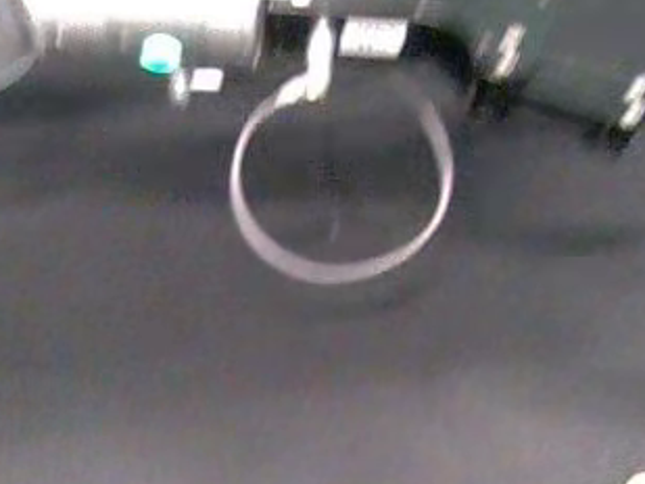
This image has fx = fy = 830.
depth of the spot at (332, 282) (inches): 13.6
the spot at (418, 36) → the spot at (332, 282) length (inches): 4.2
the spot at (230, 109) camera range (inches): 17.7
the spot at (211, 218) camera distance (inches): 14.9
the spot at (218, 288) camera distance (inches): 13.5
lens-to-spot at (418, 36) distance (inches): 11.4
